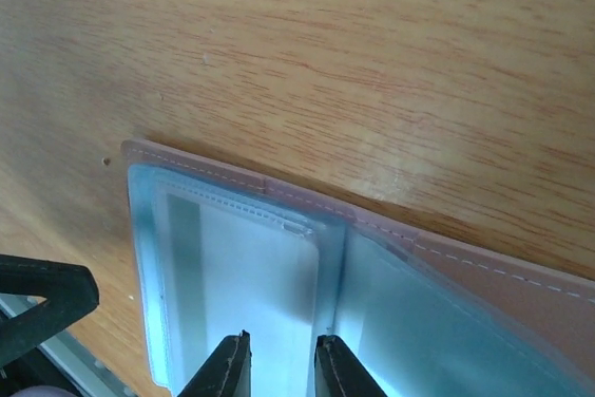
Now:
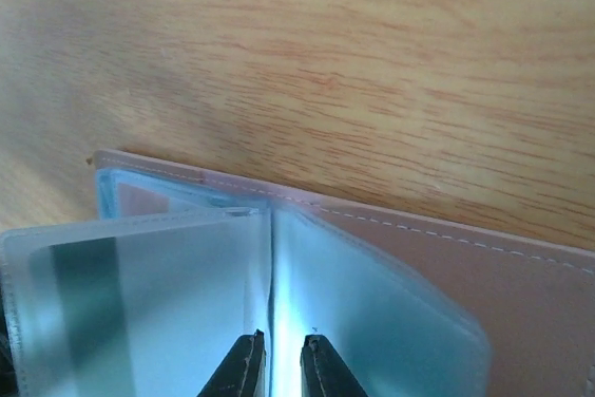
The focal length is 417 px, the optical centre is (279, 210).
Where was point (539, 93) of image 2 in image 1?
out of view
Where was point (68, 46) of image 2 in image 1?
[79, 35]
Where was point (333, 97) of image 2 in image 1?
[423, 138]
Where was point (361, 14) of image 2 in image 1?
[468, 53]
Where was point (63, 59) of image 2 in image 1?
[73, 48]
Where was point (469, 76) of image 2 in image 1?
out of view
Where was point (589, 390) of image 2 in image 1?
out of view
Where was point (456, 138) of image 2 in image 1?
[570, 201]
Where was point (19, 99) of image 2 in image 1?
[15, 84]
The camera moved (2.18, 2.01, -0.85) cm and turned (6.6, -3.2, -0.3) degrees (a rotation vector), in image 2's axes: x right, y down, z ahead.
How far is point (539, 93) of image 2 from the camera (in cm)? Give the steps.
In image 1: out of view, so can't triangulate
Depth ≈ 6.7 cm
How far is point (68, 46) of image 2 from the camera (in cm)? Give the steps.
In image 1: (79, 35)
Lens distortion: small
Without the rotation = (79, 35) rotated by (-6.6, 3.2, 0.3) degrees = (115, 92)
Shift in x = 115 - 68 = 47 px
Pixels from centre = 115 - 279 = -164 px
Depth = (focal length * move right - pixels from centre * move ahead) / shift = (417 * 2.18 - (-164) * (-0.85)) / 47 = (909.06 - 139.4) / 47 = 769.66 / 47 = 16.4 cm
